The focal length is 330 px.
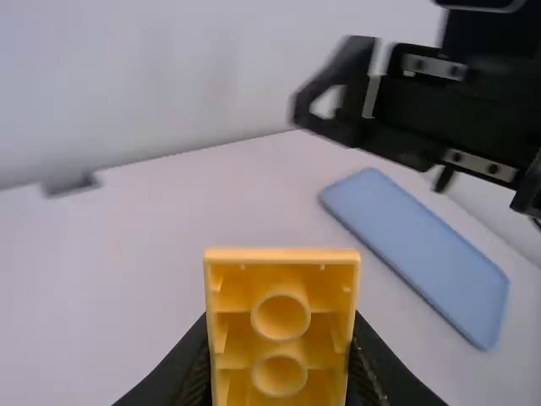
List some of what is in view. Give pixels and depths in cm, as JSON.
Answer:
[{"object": "yellow block", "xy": [281, 339], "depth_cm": 7.7}]

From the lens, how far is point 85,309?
1.044 ft

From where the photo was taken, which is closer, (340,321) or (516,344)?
(340,321)

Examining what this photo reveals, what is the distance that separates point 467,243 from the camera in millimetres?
719

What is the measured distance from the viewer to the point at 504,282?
0.667m

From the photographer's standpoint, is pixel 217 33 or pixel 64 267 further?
pixel 217 33

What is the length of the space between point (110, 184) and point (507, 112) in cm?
43.8

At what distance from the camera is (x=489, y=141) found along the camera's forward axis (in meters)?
0.180

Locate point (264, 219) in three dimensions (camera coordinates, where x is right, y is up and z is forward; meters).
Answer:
(-0.021, -0.021, 0.517)

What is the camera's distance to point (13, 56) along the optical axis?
316 millimetres

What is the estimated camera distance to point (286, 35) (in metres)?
0.560

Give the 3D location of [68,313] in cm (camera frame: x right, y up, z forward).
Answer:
(-19.8, -10.1, 30.9)

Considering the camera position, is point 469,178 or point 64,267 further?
point 469,178

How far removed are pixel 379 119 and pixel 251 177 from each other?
386 mm

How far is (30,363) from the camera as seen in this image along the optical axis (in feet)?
0.891

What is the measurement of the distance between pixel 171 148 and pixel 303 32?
1.025ft

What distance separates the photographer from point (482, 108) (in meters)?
0.176

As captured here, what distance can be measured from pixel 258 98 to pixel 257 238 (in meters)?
0.290
